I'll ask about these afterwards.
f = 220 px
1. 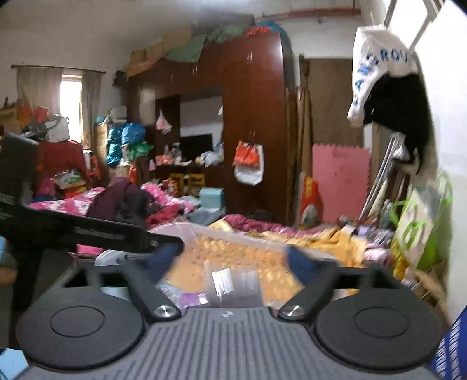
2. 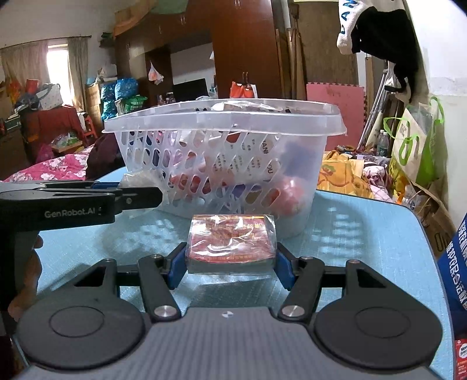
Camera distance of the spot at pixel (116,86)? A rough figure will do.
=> It's about 2.6 meters away.
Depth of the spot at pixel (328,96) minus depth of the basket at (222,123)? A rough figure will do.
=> 2.0 meters.
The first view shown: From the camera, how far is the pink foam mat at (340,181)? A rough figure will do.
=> Roughly 2.3 meters from the viewpoint.
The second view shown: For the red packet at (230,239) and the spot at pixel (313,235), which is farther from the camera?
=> Looks like the spot at pixel (313,235).
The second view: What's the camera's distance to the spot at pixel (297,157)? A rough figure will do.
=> About 0.2 meters from the camera.
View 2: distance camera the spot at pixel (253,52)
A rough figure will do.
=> The depth is 2.0 meters.
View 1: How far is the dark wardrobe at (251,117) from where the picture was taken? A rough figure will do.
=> Looks like 2.3 meters.
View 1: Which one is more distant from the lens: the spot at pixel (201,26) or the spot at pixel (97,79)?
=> Probably the spot at pixel (97,79).
